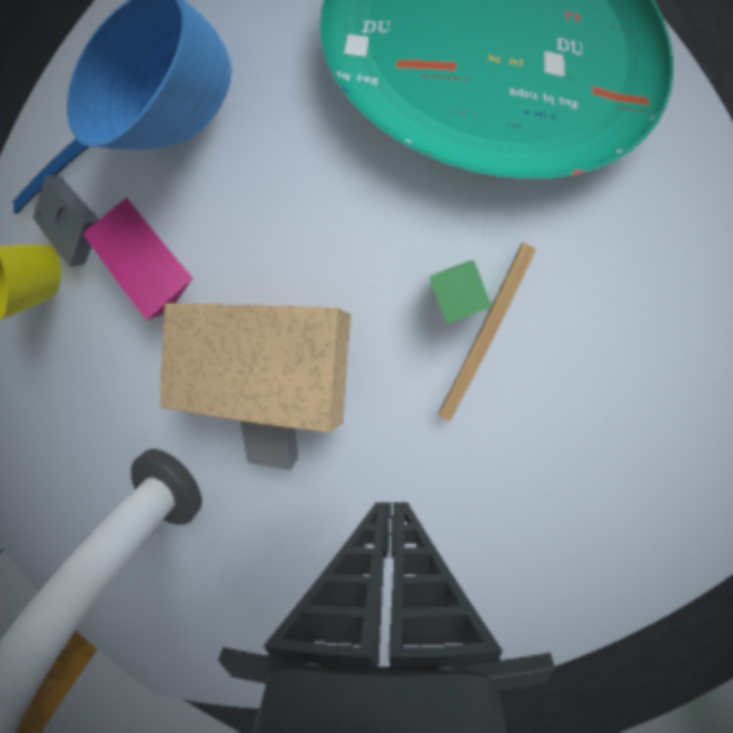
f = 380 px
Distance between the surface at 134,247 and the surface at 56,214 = 0.124 meters
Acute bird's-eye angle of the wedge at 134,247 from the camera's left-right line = 45°
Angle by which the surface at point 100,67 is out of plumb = 3°
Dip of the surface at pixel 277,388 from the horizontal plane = 18°
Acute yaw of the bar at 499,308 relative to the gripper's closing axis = 65°
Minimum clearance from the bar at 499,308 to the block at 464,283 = 0.005 meters
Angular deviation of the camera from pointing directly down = 22°
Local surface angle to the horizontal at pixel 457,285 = 0°
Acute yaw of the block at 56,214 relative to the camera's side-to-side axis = 38°
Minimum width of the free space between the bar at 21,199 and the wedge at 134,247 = 0.080 meters
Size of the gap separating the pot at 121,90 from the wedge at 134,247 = 0.054 meters
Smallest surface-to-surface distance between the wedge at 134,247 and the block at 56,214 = 0.015 meters
